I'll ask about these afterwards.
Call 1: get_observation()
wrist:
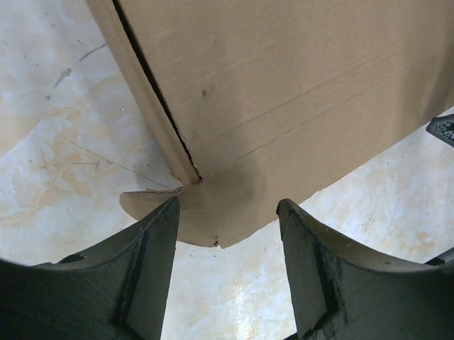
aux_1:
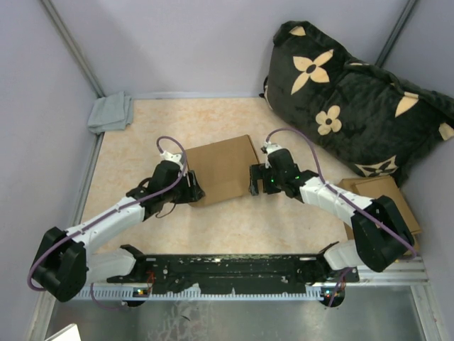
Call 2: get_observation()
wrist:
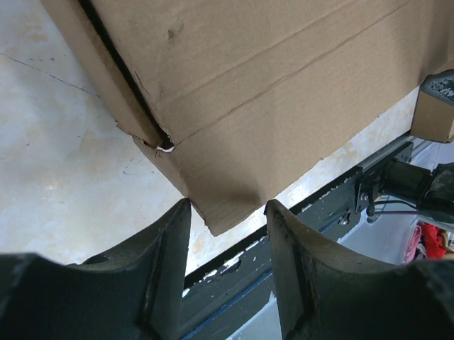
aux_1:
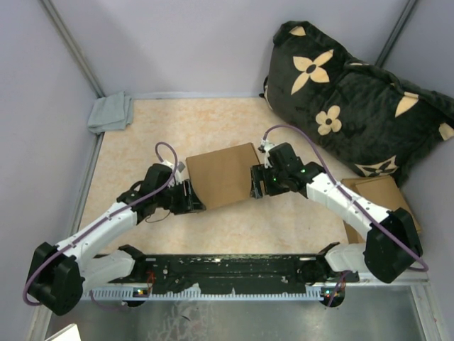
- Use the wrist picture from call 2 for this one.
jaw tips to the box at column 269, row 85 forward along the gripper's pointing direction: 3.8 centimeters
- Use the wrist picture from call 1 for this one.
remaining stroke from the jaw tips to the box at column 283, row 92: 4.2 centimeters
